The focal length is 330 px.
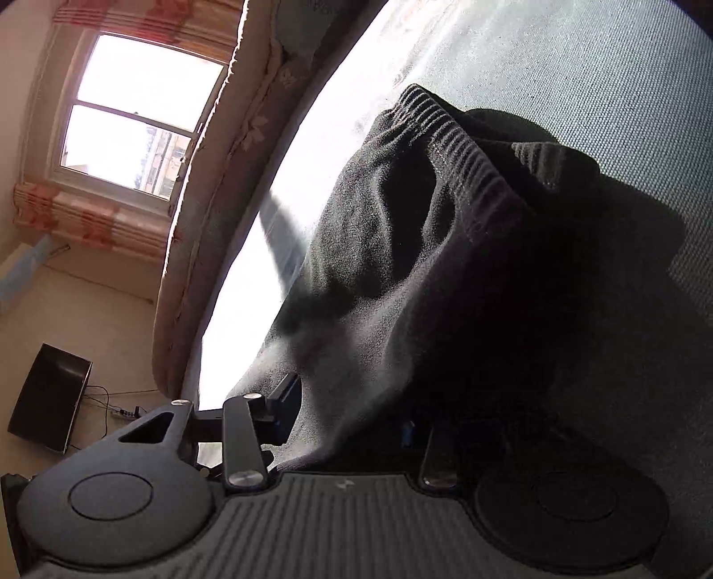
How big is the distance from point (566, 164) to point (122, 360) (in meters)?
2.57

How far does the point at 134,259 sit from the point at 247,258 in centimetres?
254.0

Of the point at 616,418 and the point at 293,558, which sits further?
the point at 616,418

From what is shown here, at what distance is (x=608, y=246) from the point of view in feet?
0.25

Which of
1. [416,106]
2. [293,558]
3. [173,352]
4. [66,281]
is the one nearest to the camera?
[293,558]

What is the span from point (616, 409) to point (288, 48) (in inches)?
37.56

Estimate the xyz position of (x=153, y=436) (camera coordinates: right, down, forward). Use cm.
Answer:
(-5.0, 3.3, 7.0)

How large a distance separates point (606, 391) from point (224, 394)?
1.725 feet

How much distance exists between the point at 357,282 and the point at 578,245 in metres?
0.11

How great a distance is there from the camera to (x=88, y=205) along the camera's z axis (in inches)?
80.02

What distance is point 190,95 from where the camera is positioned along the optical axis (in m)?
1.95

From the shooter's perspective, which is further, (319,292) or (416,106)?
(319,292)

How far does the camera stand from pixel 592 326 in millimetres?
77

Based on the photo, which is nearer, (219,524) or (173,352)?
(219,524)

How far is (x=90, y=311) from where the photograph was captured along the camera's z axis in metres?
2.07

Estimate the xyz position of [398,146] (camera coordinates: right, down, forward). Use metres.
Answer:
(0.023, -0.070, 0.133)

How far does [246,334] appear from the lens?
468mm

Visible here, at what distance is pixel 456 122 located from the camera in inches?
4.14

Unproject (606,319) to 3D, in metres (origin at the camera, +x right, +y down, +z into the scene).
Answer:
(0.077, 0.004, 0.076)

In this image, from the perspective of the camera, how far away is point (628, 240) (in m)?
0.07

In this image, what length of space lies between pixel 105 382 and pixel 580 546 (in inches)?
97.00

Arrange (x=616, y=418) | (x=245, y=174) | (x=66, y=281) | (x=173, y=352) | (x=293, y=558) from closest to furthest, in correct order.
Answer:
(x=293, y=558)
(x=616, y=418)
(x=245, y=174)
(x=173, y=352)
(x=66, y=281)

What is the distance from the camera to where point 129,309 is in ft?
7.65
